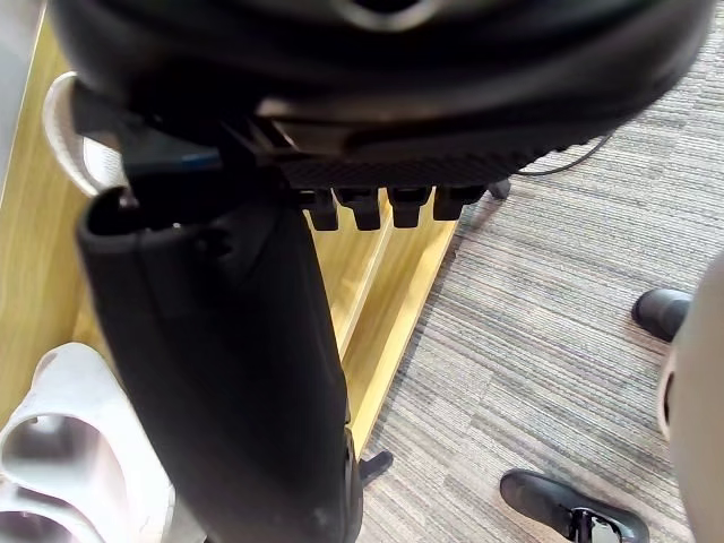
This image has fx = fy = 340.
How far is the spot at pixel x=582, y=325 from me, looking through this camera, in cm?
48.6cm
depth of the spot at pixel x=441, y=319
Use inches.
23.3in
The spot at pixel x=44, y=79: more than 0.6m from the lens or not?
no
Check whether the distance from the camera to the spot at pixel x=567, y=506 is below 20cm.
no
